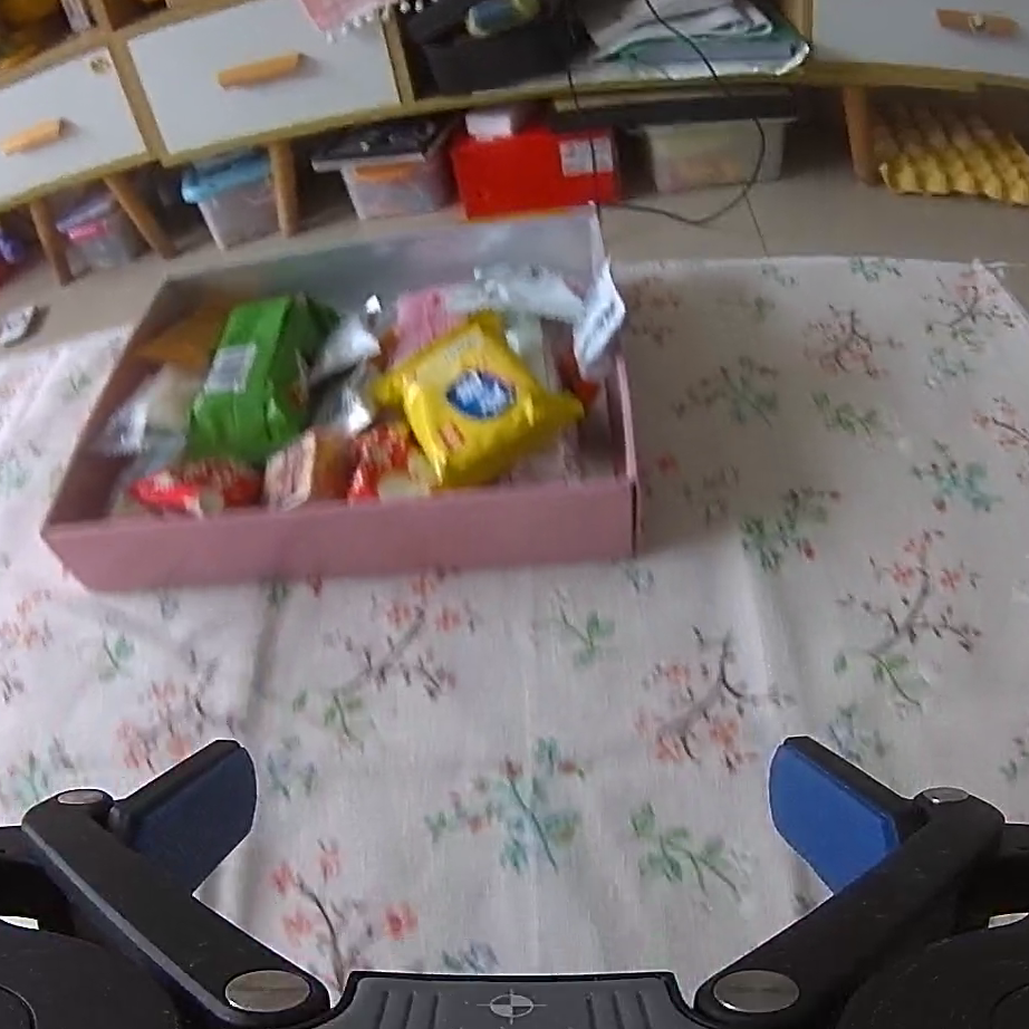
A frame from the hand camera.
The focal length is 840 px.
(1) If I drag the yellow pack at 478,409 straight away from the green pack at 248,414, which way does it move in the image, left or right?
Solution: Right.
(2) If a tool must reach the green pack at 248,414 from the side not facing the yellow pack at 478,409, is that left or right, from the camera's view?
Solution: Left.
